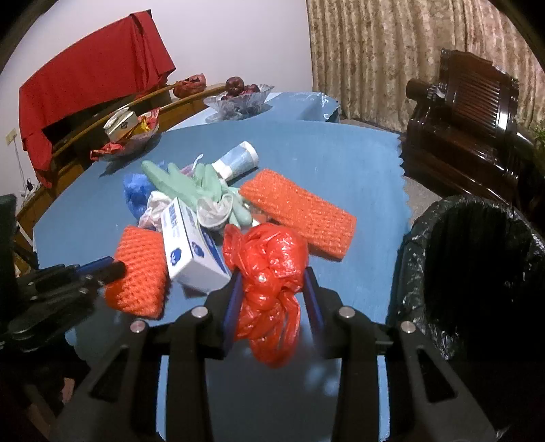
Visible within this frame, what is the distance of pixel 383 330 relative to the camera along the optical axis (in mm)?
67

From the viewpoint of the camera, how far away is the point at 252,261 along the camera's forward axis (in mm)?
116

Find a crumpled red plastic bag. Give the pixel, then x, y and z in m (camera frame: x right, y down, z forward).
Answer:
(269, 272), at (-0.002, 0.027, 0.112)

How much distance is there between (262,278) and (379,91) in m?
2.270

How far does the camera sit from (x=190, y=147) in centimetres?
51.5

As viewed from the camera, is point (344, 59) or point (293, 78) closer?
point (344, 59)

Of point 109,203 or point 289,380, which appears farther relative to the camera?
point 109,203

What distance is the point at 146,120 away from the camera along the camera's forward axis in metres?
0.617

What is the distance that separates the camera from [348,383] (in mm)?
43

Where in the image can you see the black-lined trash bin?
[477, 272]

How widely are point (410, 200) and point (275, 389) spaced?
45.67 inches

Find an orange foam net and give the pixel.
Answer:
(140, 269)

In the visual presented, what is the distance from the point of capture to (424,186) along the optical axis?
1042mm

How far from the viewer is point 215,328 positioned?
68 millimetres

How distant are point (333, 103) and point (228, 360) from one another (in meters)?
1.080

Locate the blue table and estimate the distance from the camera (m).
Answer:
(341, 163), 0.350 m

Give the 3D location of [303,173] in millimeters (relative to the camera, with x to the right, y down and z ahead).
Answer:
(50, -81, 338)

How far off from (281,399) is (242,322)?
90mm

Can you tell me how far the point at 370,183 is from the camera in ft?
0.993

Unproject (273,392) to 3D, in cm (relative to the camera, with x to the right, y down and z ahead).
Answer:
(0.0, 13.6, 12.6)
